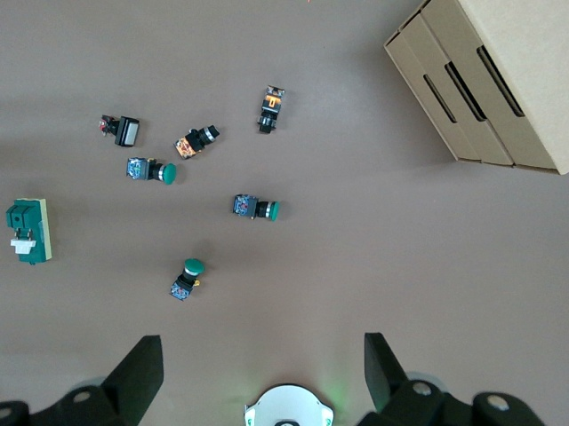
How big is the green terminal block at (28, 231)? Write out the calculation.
Physical size ≈ 12.1 cm
Edge pixels: (24, 199), (32, 263)
Size in pixels = sqrt((32 - 24)^2 + (263 - 199)^2) = 64 px
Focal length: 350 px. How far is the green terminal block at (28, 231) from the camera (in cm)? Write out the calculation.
Depth = focal length * physical size / size in pixels = 350 * 12.1 / 64 = 66.2 cm
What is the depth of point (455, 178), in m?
0.62
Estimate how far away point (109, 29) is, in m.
0.58
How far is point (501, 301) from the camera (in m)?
0.67
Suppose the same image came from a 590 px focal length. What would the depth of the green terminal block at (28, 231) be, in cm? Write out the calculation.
Depth = focal length * physical size / size in pixels = 590 * 12.1 / 64 = 111.5 cm
